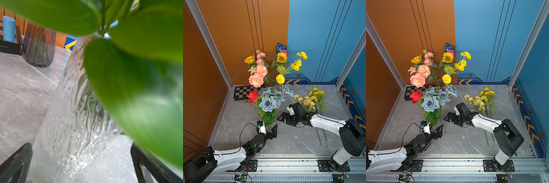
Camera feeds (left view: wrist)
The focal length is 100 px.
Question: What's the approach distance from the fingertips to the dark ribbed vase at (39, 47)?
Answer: about 27.7 centimetres

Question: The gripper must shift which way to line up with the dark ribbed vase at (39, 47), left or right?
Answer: left

